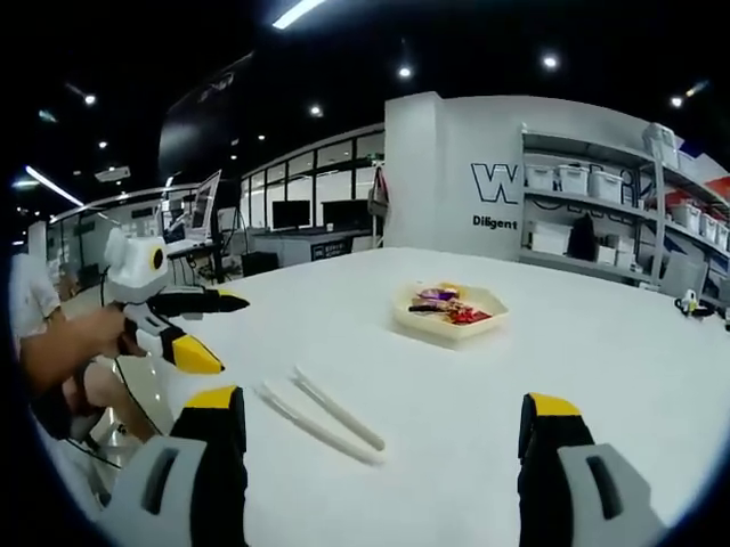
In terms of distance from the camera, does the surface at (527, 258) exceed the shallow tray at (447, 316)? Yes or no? yes
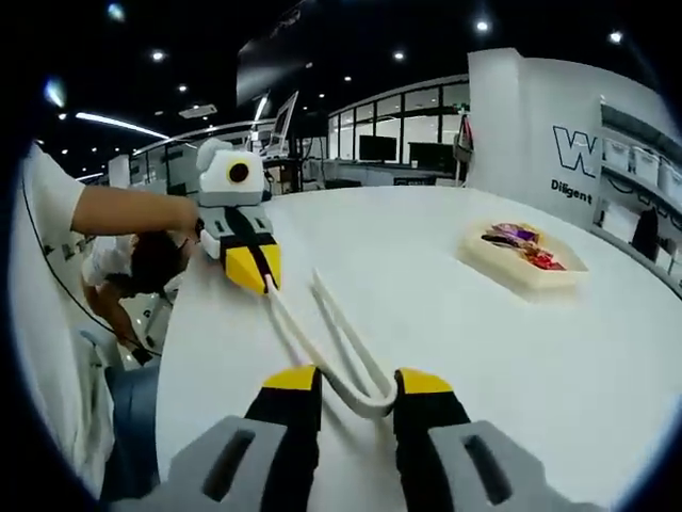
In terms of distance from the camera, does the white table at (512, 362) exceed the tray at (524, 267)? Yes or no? no
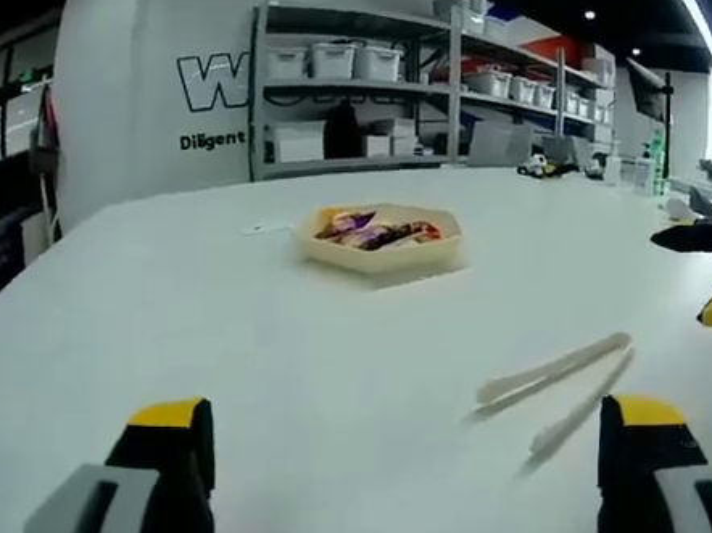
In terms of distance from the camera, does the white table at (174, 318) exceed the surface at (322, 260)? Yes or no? no
